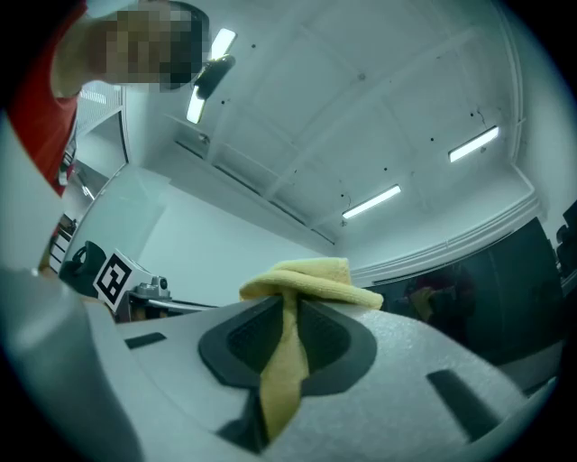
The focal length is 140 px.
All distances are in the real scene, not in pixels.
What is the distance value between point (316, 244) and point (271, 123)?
318.6 centimetres

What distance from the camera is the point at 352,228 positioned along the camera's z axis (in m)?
3.922

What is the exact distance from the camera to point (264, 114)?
1.884m

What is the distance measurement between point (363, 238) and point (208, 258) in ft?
12.676

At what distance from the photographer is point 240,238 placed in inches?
95.13

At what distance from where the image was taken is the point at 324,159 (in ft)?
7.974

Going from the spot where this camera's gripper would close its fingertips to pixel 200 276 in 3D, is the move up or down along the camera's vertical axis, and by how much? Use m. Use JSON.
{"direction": "down", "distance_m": 0.688}

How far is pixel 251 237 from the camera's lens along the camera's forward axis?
256.6cm

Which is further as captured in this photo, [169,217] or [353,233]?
[353,233]

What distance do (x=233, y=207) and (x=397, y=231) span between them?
158.33 inches

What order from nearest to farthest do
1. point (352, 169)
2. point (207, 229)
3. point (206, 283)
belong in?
point (206, 283) → point (207, 229) → point (352, 169)

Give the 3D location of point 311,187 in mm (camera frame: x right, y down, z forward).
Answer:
(511, -904, 3057)

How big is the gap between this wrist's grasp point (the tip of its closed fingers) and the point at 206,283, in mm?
2187

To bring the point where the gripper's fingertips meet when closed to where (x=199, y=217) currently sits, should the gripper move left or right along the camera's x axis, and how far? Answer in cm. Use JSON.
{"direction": "left", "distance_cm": 152.9}

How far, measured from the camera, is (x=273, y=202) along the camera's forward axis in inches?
137.30

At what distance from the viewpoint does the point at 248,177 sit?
314.6 cm

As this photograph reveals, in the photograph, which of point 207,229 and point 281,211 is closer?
point 207,229

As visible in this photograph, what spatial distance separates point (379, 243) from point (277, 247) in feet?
8.918

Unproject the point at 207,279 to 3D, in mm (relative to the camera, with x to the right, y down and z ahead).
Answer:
(-1219, 792, 1783)

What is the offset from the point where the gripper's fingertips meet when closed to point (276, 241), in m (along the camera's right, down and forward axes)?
(-0.276, 0.273, 2.808)

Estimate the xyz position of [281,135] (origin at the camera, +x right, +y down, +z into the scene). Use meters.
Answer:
(-0.136, -1.611, 2.163)

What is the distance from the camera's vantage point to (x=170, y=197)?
1865 mm

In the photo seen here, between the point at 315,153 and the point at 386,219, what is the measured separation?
8.613ft

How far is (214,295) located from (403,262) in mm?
3718

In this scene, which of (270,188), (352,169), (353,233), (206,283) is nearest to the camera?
(206,283)

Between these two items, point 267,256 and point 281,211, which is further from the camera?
point 281,211

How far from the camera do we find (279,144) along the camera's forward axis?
7.675ft
